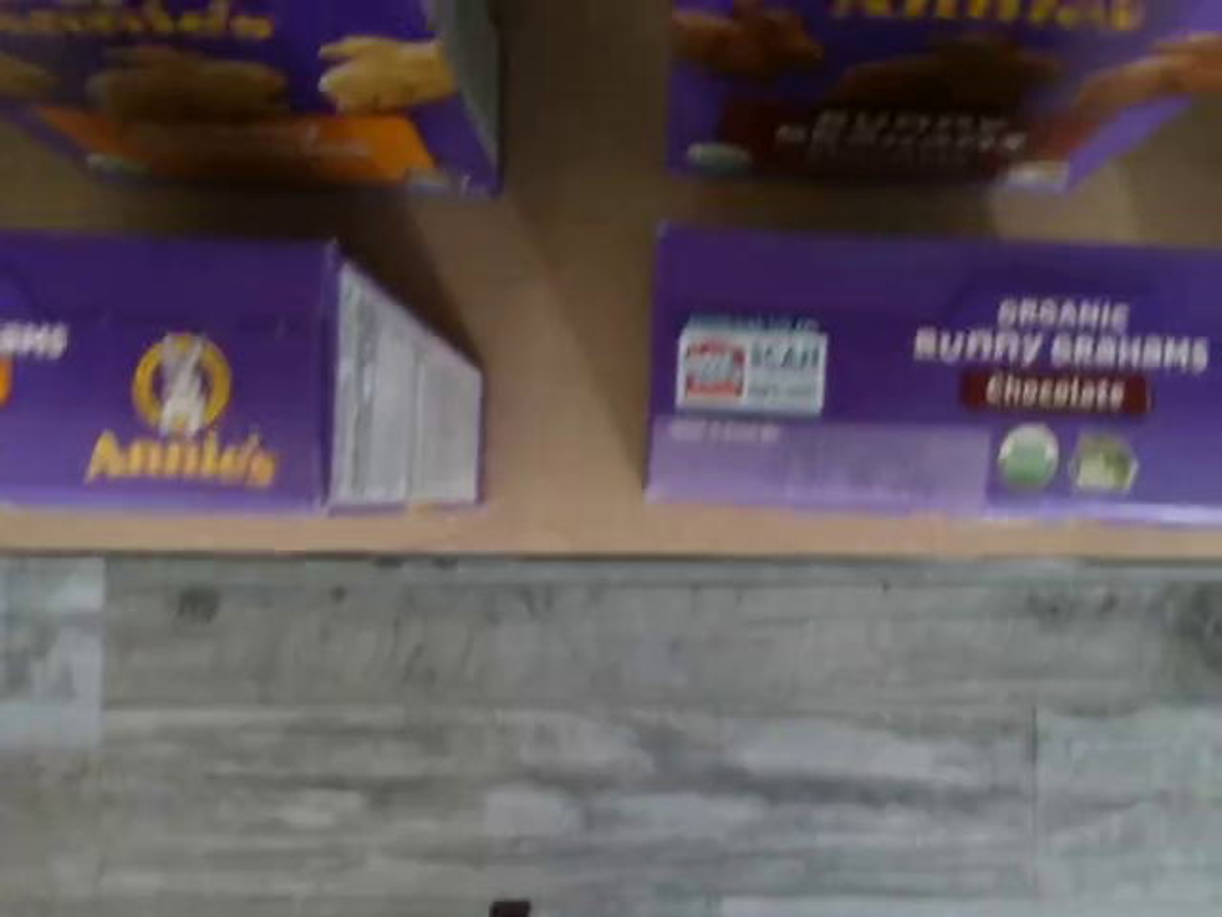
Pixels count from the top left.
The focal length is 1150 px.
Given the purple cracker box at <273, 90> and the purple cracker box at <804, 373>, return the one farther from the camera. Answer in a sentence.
The farther one is the purple cracker box at <273, 90>.
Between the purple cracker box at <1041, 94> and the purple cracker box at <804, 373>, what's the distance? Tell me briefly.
About 0.158 m apart.
